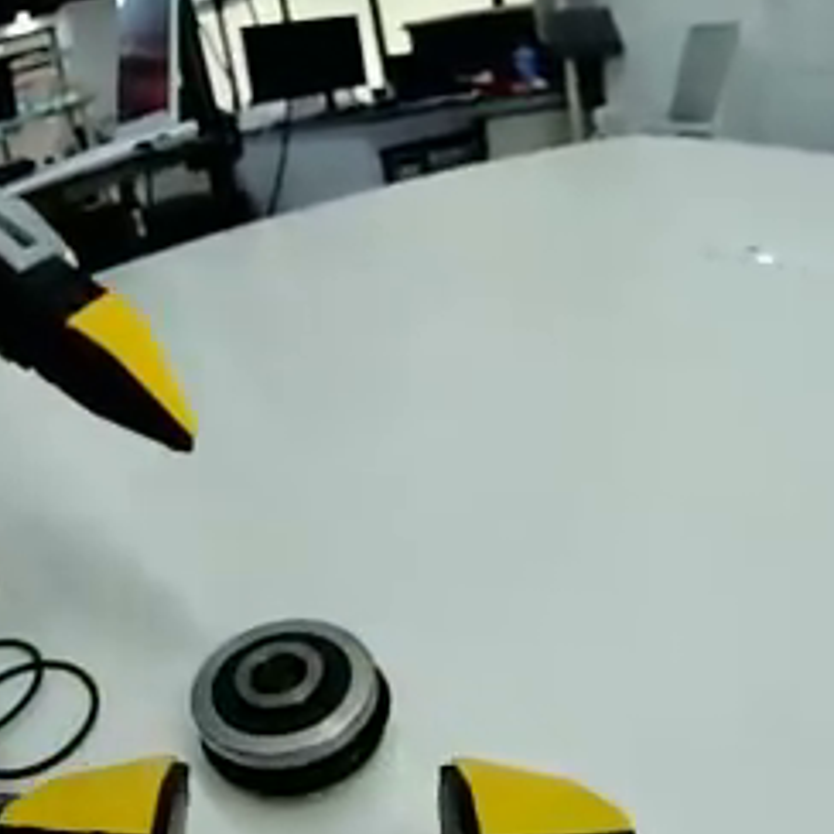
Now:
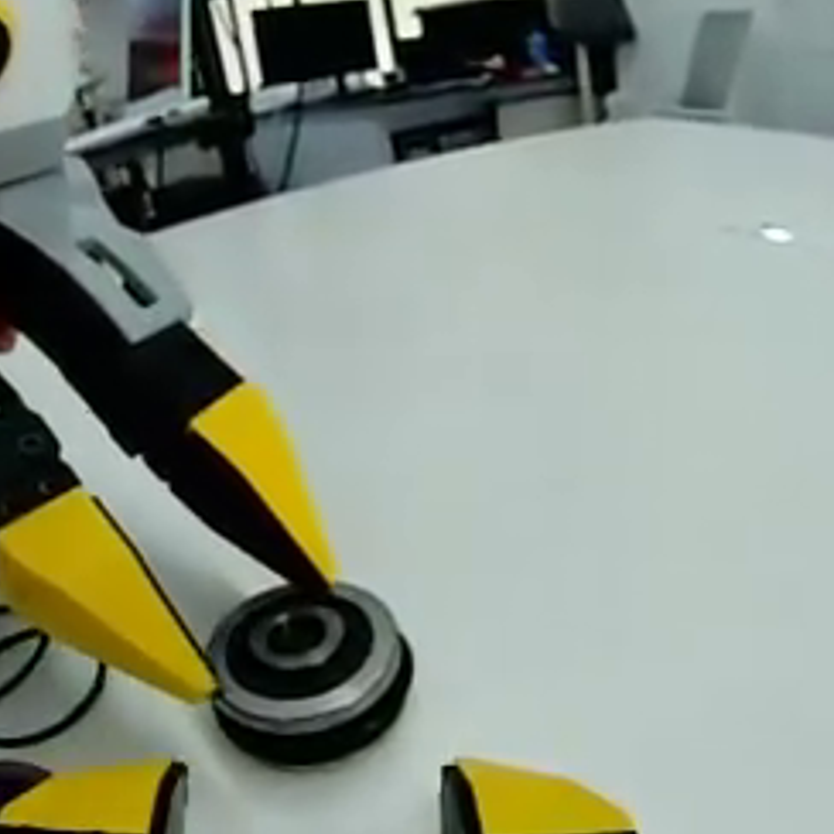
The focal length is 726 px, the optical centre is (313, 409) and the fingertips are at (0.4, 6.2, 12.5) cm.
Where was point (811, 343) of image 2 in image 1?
[794, 365]
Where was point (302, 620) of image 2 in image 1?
[283, 659]
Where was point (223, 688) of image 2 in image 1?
[209, 725]
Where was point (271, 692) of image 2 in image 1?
[255, 729]
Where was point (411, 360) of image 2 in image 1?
[393, 387]
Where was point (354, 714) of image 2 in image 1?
[335, 748]
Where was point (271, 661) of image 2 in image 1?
[254, 700]
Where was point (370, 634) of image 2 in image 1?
[349, 671]
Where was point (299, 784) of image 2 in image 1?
[283, 814]
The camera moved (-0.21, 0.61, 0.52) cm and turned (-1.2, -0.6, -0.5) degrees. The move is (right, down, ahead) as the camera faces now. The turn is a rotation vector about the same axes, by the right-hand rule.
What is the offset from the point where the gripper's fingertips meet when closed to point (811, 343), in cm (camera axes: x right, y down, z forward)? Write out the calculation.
In image 1: (794, 365)
Lens distortion: too large to triangulate
Depth by eye: about 25.9 cm
Right of the camera: about 21.5 cm
Down from the camera: about -2.9 cm
Offset = (right, down, depth) - fingertips = (21.5, -2.9, 25.9) - (0.4, 6.2, 12.5) = (21.1, -9.1, 13.4) cm
Between the fingers? no
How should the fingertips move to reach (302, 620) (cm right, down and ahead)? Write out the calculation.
In image 1: (283, 659)
Lens distortion: too large to triangulate
Depth by eye: about 14.9 cm
Right of the camera: about -0.2 cm
Down from the camera: about 4.5 cm
Offset = (right, down, depth) - fingertips = (-0.2, 4.5, 14.9) - (0.4, 6.2, 12.5) = (-0.6, -1.7, 2.4) cm
Between the fingers? no
